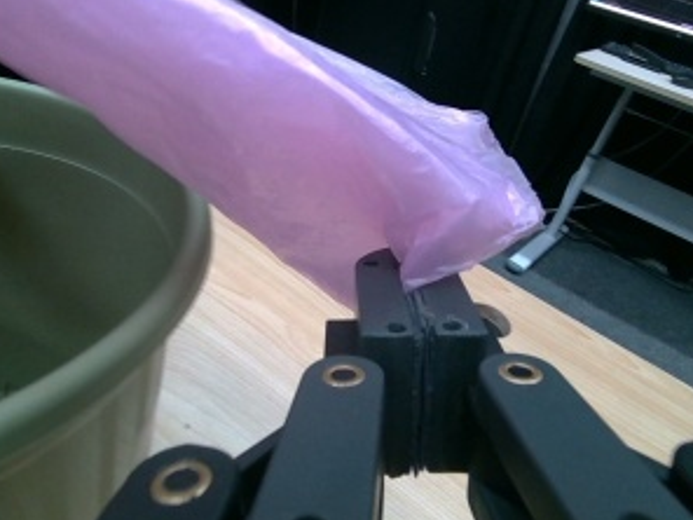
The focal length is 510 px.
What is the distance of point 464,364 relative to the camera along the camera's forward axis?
8.0 cm

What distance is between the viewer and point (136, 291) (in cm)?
24.2

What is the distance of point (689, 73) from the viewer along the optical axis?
4.780ft

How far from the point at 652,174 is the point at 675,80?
1.891ft

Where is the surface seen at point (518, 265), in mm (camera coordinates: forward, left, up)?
(1814, -617, -21)

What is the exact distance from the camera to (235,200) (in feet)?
0.404

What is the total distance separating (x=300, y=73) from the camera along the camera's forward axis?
0.322 feet

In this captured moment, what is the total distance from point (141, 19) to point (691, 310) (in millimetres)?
2227

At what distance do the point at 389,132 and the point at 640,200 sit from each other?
2041 mm

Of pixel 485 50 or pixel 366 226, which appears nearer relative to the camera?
pixel 366 226

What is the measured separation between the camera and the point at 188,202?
7.55 inches

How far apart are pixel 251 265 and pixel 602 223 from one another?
2.013 metres

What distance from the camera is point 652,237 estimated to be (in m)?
2.035

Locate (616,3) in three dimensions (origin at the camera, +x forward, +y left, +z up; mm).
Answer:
(1642, -895, 849)

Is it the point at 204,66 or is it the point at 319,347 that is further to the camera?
the point at 319,347

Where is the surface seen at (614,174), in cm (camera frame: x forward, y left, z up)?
(185.7, -99.5, 31.7)

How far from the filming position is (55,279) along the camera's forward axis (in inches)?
10.63

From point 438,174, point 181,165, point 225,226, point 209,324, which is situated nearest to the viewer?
point 438,174

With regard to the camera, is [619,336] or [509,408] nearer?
[509,408]

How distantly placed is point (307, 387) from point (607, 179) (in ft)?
6.811

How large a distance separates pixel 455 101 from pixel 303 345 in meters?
1.917

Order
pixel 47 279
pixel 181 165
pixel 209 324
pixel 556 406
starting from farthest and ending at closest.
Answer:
1. pixel 209 324
2. pixel 47 279
3. pixel 181 165
4. pixel 556 406

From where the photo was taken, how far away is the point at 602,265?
1.996 meters
